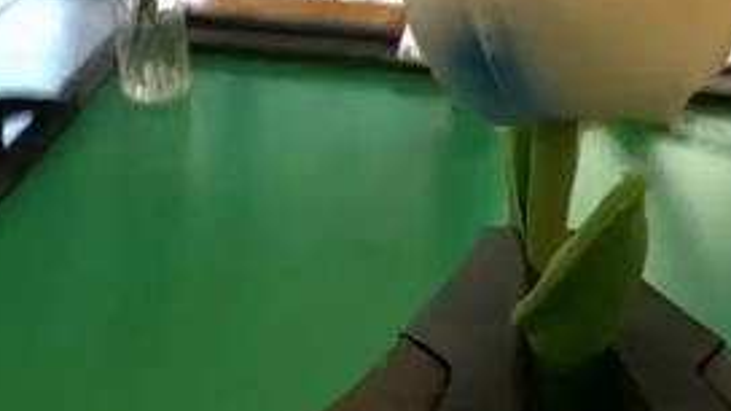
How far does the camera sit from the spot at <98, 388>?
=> 55.7 cm
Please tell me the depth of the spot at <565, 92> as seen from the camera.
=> 8.1 cm
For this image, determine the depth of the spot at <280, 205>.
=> 70.1 cm
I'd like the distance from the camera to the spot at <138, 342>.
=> 58.8 cm
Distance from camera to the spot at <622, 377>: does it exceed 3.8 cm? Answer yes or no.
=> Yes
